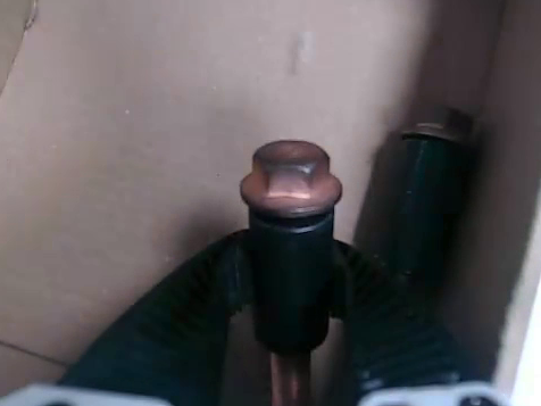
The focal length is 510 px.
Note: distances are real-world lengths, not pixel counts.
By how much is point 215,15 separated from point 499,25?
0.285 ft

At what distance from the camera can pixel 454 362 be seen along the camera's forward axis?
0.290 feet

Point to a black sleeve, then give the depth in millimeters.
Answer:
(289, 273), 118 millimeters

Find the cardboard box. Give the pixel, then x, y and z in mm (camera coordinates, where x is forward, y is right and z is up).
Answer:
[151,98], at (159, -36, 32)

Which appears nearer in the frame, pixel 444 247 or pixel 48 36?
pixel 444 247

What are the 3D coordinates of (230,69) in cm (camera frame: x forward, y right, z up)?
(15.7, -1.2, 4.1)

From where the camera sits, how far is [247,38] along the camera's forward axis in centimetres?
15.8

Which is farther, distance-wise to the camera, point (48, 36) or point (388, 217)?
point (48, 36)

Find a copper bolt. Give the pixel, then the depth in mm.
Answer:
(288, 179), 110 mm

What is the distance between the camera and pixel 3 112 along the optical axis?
6.51 inches

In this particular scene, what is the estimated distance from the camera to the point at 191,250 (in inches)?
5.94

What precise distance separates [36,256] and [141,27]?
0.250ft

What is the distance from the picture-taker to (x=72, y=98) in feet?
0.534

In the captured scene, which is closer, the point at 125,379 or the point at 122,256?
the point at 125,379

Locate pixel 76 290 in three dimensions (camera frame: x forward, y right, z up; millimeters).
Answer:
(154, -55, -25)

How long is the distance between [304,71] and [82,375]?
0.104 metres

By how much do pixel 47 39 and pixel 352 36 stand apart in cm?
9.7

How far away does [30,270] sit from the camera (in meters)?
0.157

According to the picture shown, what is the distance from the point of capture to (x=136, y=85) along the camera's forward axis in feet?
0.526

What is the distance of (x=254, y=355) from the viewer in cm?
14.7
